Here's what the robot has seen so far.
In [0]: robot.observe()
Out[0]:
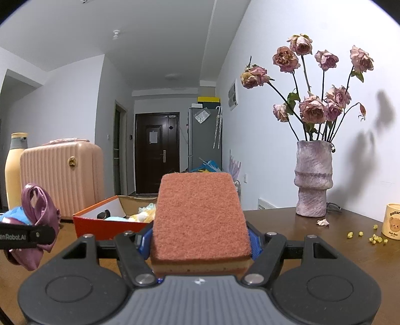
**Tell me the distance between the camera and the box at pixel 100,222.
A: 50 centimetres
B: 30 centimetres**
B

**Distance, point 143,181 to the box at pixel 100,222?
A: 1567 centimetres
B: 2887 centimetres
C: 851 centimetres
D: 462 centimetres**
D

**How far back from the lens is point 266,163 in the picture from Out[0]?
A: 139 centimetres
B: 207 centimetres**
A

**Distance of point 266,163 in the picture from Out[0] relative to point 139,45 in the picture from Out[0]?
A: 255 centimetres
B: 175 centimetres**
A

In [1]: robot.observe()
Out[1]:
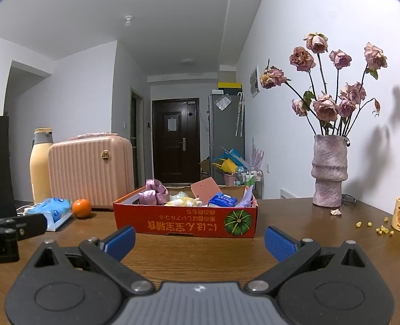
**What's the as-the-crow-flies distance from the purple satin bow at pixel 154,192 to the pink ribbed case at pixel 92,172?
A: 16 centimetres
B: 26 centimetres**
B

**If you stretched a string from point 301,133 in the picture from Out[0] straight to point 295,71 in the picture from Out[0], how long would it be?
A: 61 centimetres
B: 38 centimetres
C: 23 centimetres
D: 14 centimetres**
B

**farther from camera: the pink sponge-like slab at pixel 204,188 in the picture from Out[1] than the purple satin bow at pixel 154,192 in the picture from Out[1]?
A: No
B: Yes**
B

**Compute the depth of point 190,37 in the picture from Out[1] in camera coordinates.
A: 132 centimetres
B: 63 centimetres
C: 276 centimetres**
C

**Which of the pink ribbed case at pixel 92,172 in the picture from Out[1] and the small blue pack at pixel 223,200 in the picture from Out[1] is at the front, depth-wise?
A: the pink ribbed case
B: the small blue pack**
B

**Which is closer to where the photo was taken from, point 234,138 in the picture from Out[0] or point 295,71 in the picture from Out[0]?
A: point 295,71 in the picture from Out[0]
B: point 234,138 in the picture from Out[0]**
A

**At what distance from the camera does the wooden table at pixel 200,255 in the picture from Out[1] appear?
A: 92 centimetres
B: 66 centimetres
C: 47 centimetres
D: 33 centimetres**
D

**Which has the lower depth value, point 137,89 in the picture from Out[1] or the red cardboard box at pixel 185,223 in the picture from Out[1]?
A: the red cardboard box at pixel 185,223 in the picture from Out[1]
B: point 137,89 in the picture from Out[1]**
A

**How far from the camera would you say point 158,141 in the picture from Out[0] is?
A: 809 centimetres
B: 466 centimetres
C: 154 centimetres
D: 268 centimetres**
B

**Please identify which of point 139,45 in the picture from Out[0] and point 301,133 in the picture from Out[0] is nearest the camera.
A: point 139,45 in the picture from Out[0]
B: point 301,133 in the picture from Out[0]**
B

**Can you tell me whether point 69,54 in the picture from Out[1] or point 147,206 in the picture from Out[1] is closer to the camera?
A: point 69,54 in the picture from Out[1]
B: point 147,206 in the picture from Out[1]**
B

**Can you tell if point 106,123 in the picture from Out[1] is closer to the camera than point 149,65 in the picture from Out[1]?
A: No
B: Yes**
B

